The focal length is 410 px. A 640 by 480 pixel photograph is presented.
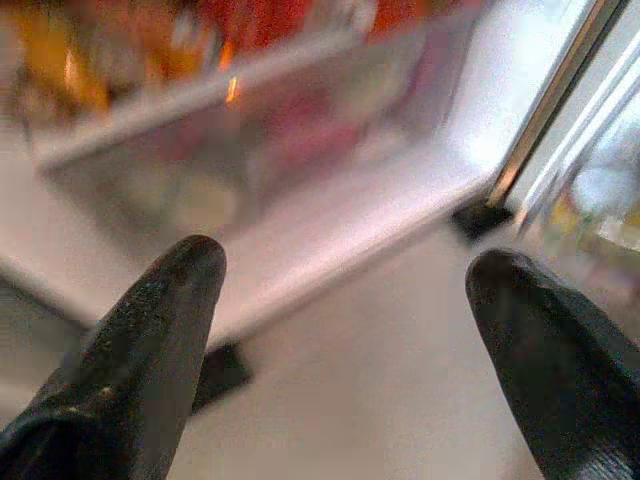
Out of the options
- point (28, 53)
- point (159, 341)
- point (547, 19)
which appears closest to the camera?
point (159, 341)

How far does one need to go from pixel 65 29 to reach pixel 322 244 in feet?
1.224

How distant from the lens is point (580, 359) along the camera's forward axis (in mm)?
64

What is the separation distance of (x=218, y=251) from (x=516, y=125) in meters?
0.578

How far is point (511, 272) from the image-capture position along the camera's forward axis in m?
0.083

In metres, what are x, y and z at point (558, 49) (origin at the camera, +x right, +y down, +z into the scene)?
(0.272, -0.220, 0.468)

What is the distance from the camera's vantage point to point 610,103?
0.460 meters

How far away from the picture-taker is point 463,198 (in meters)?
0.649

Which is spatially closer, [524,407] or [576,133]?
[524,407]

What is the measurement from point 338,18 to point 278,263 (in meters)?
0.315

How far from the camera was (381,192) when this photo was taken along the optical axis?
617 mm

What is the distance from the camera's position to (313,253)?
575 mm

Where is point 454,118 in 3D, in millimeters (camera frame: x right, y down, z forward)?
(208, -193, 646)

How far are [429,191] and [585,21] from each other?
10.69 inches

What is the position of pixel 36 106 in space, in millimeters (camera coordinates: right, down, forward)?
(-233, -108, 327)

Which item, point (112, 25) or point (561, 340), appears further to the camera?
point (112, 25)

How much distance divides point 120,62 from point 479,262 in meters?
0.362

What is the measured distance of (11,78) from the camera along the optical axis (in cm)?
31.1

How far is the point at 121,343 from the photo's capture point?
61 mm

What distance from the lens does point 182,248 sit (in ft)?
0.300

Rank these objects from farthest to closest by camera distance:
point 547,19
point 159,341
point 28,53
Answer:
point 547,19 > point 28,53 > point 159,341

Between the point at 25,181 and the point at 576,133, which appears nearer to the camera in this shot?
the point at 25,181

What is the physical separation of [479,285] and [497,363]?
1.8 centimetres
